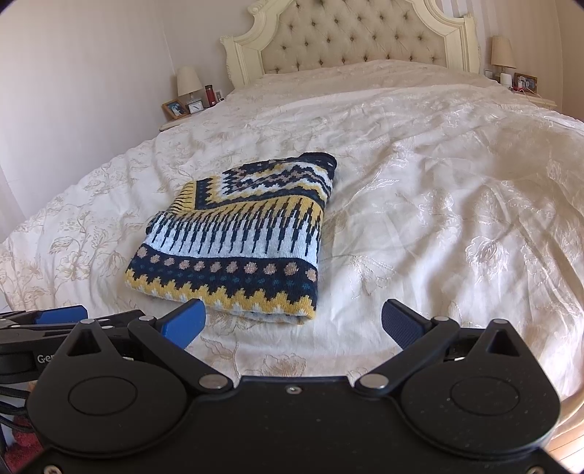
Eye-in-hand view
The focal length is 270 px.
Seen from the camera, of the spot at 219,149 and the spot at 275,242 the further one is the spot at 219,149.
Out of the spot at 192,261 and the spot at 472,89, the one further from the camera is the spot at 472,89.
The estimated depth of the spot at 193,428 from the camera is 4 cm.
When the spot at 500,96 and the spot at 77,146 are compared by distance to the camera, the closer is the spot at 500,96.
